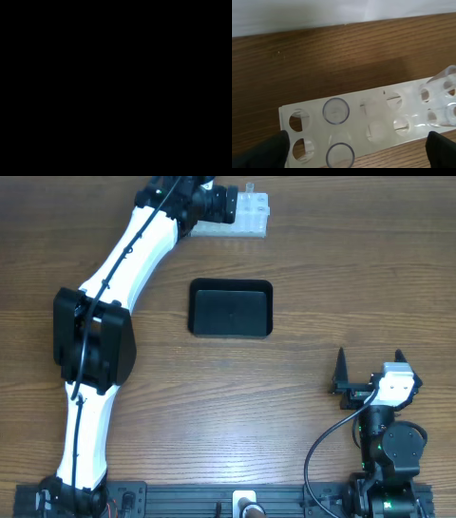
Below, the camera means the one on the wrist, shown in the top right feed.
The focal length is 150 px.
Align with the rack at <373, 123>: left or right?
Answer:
Right.
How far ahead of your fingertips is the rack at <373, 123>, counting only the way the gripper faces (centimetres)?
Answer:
3.7 cm.
